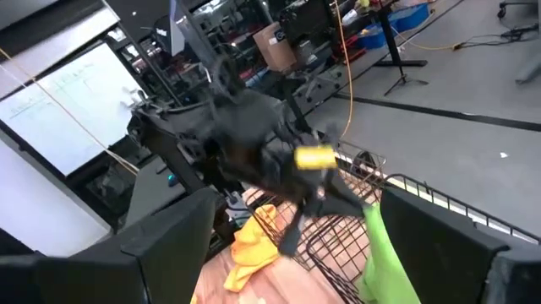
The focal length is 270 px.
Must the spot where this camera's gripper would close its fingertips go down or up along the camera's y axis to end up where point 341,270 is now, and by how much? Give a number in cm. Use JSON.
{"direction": "down", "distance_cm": 20.7}

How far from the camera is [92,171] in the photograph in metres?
3.134

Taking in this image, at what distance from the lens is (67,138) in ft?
9.555

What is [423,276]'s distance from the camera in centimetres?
8.2

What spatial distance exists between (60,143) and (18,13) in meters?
1.346

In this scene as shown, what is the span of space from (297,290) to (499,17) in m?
3.570

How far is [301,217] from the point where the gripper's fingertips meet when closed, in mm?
239

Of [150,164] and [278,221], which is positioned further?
[150,164]

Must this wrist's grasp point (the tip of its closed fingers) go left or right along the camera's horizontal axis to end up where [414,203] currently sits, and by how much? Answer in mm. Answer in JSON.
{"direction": "right", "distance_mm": 34}

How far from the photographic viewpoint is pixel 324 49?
8.199 feet

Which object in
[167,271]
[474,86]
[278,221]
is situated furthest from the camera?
[474,86]

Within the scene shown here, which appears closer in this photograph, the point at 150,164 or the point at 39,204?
the point at 150,164

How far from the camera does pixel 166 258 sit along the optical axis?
0.069m

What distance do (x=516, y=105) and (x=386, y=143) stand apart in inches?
33.47

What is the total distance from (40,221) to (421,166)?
3.751 m

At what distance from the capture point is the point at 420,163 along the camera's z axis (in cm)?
183.8

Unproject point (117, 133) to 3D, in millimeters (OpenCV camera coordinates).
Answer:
(-1798, -223, 3119)

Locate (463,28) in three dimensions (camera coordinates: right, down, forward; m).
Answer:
(2.147, -1.427, 3.099)

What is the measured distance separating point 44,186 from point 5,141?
56.3 cm

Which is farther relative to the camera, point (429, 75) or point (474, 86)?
point (429, 75)

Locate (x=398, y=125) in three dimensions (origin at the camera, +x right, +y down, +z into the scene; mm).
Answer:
(1036, -235, 2301)

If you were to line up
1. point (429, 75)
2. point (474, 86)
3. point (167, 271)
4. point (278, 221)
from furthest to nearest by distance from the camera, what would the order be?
1. point (429, 75)
2. point (474, 86)
3. point (278, 221)
4. point (167, 271)

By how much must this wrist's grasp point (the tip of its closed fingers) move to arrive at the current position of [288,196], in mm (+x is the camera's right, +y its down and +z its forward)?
(6, 34, 228)

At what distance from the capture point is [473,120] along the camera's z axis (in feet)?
6.286

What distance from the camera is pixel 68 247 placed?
313.3 centimetres

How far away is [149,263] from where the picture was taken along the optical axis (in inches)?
2.42
